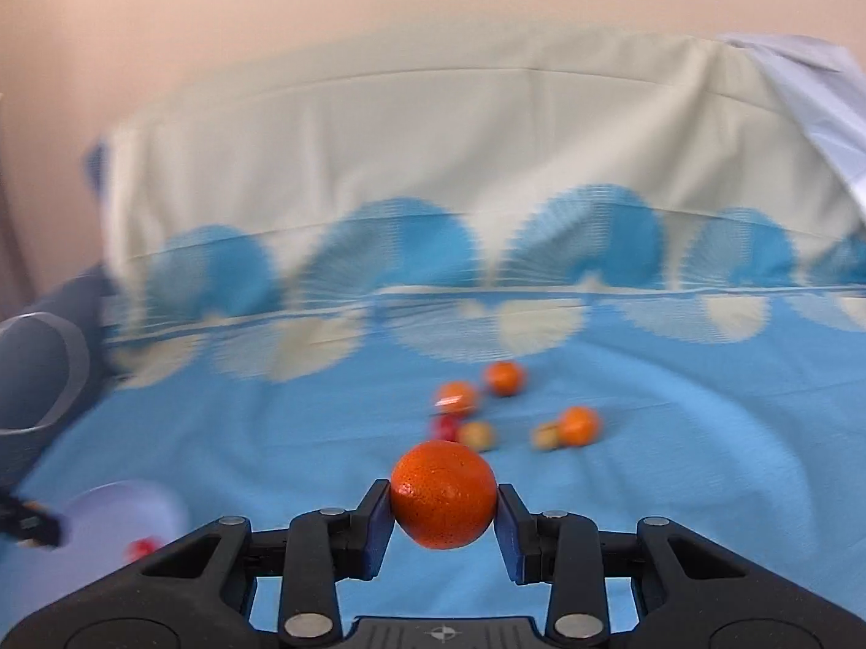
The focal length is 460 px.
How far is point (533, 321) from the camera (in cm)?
58.6
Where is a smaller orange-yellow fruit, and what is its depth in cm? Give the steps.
Position in the image: (457, 398)
Endpoints: (435, 398), (478, 398)
Size in the image = 478 - 435 = 43 px
Real size ~ 4.1 cm
Distance from the camera = focal length * real size / size in the image = 460 * 4.1 / 43 = 43.9 cm
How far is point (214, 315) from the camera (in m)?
0.654
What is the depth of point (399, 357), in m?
0.557
